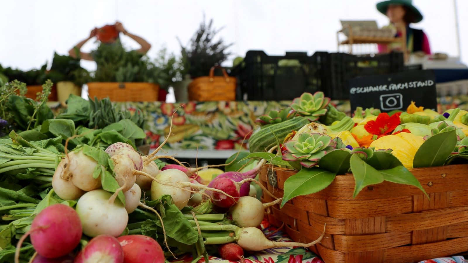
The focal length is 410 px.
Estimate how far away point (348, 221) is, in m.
0.687
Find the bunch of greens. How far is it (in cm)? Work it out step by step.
Pixel: (203, 51)
Edge pixels: (190, 76), (216, 29)
Span in pixels = sqrt((216 - 190)**2 + (76 - 29)**2) = 54 px
Real span ~ 25.9 cm
Depth = focal length * real span / span in pixels = 410 * 25.9 / 54 = 196.6 cm
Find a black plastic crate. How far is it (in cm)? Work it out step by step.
Pixel: (280, 75)
Edge pixels: (238, 79), (327, 68)
Span in pixels = sqrt((327 - 238)**2 + (79 - 68)**2) = 90 px
Real span ~ 40.2 cm
Depth = focal length * real span / span in pixels = 410 * 40.2 / 90 = 183.1 cm
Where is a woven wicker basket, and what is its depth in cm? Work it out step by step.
Pixel: (124, 91)
Edge pixels: (88, 90), (157, 92)
Span in pixels = sqrt((157 - 88)**2 + (92 - 90)**2) = 69 px
Real span ~ 30.3 cm
Depth = focal length * real span / span in pixels = 410 * 30.3 / 69 = 180.0 cm
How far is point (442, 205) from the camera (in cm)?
70.8
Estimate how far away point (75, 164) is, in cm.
65.2
